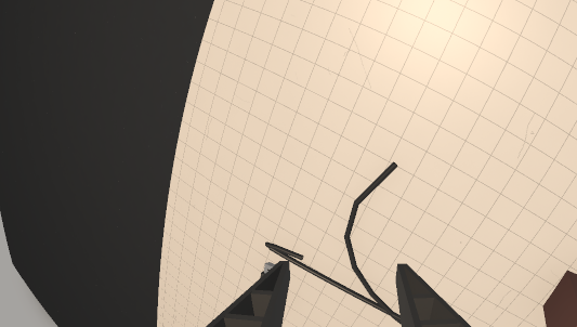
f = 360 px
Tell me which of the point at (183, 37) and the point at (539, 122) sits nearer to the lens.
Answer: The point at (539, 122)
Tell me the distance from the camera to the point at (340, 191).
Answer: About 221 mm
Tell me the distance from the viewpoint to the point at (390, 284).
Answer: About 221 mm
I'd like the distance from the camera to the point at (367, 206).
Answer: About 215 mm
